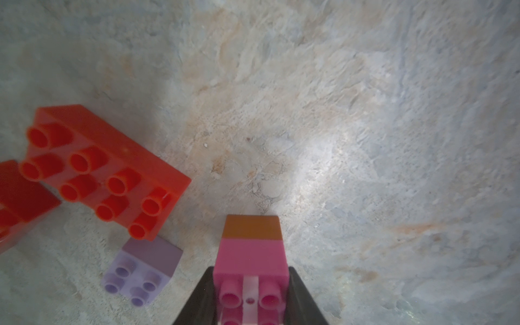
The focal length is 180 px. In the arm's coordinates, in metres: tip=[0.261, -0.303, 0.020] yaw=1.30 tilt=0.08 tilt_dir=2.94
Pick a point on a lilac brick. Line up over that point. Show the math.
Lilac brick: at (141, 270)
Spot straight below the gripper: (252, 253)
Gap right in the picture ≈ -0.059 m
Gap up in the picture ≈ 0.000 m
Picture right, in the arm's axes = (cos(yaw), sin(yaw)) = (cos(1.30), sin(1.30)) = (0.267, 0.964)
Picture up, in the arm's axes = (-sin(yaw), cos(yaw)) = (-0.964, 0.267)
Move = gap right × picture right + gap up × picture up = -0.059 × (0.267, 0.964) + 0.000 × (-0.964, 0.267) = (-0.016, -0.057) m
Target = tip + move = (0.261, -0.303) + (-0.016, -0.057) = (0.245, -0.360) m
Distance to move = √((-0.016)² + (-0.057)²) = 0.059 m
Lined up to begin with (within 0.02 m)? 0.059 ≥ 0.02, so no
